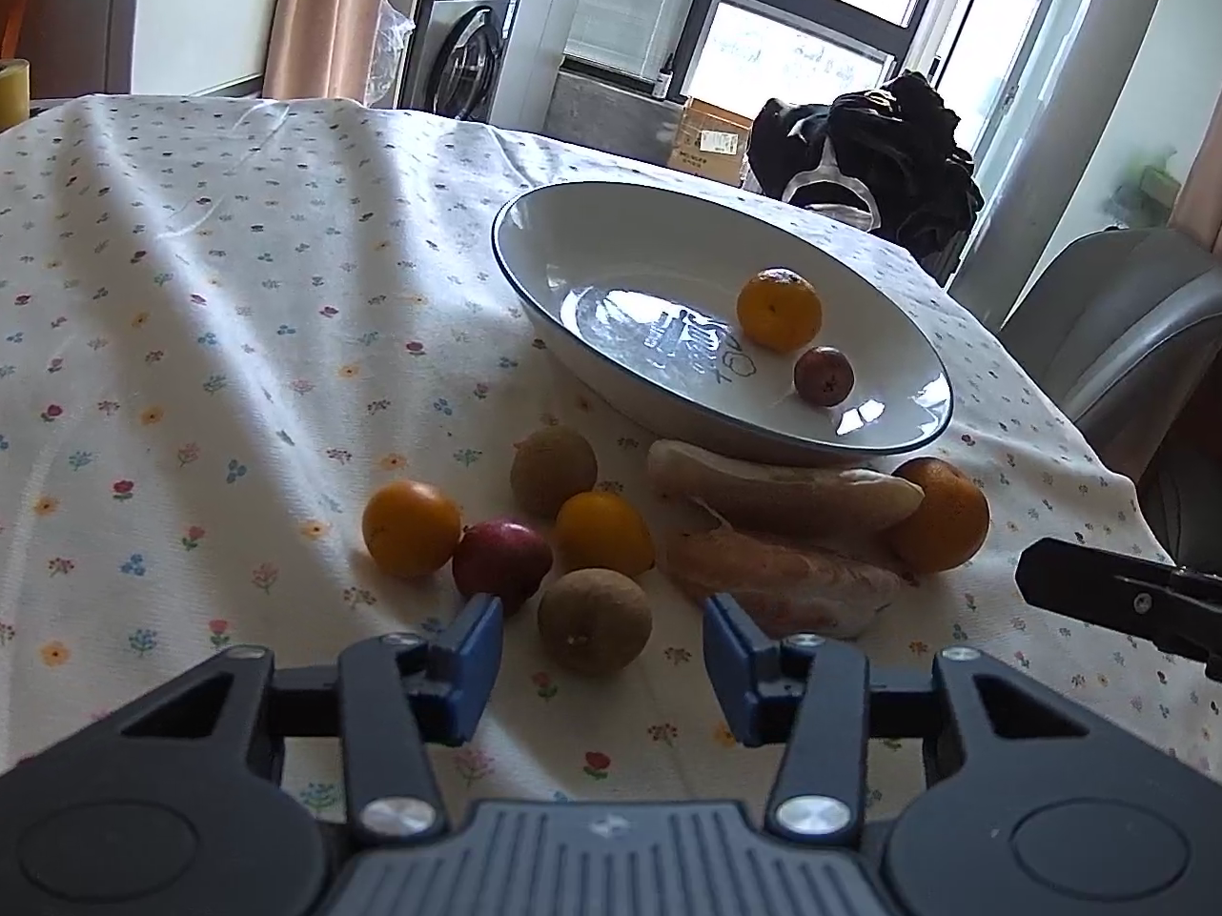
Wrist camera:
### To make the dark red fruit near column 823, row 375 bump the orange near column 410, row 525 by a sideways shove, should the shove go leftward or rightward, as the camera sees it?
leftward

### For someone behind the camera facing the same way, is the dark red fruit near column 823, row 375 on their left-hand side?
no

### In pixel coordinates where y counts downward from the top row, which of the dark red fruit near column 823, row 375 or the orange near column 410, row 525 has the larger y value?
the orange

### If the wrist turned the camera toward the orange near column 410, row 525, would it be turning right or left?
left

